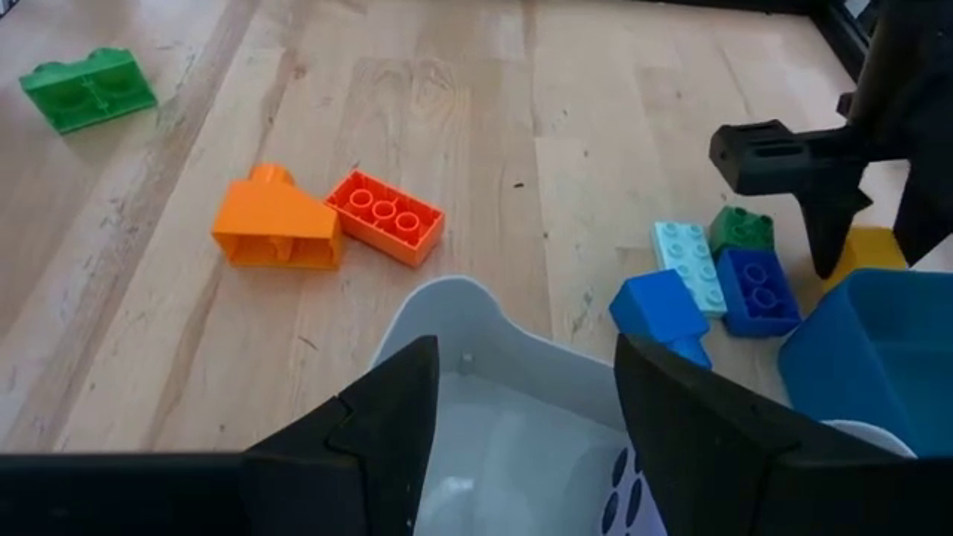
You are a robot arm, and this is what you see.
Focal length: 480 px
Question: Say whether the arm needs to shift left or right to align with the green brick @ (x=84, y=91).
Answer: Left.

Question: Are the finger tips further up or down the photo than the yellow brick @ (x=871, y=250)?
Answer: Down.

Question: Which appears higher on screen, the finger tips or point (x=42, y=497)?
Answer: The finger tips.

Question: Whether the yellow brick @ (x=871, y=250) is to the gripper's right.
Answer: Yes.

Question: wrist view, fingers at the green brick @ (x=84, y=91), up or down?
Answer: Up.

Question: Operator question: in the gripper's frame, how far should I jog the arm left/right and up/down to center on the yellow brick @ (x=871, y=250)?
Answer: Right: 8.6 inches and down: 1.2 inches.

